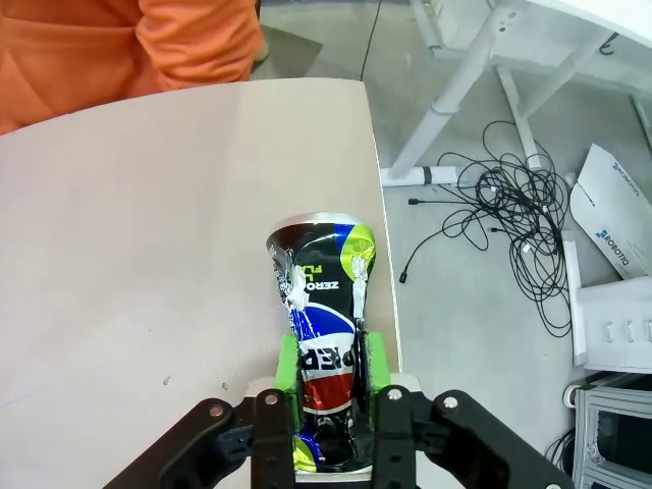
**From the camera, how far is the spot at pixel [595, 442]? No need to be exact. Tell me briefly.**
Its depth is about 88 cm.

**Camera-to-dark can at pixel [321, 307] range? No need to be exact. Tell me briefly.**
Estimated at 13 cm.

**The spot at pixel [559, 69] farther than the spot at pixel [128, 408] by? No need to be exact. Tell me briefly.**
Roughly 74 cm.

